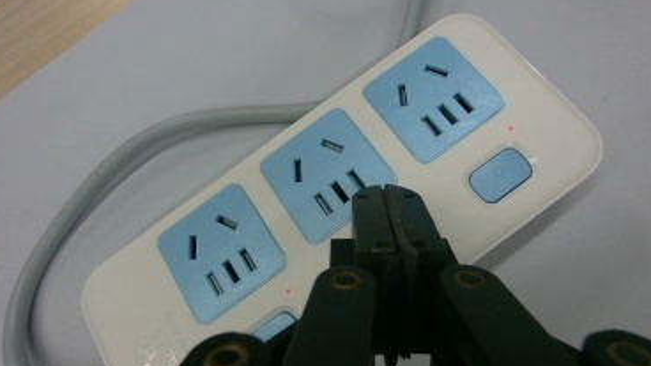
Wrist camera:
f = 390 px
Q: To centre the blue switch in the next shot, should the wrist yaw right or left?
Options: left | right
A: right
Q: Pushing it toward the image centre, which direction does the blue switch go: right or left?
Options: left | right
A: left
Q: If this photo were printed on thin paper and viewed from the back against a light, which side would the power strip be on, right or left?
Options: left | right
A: left
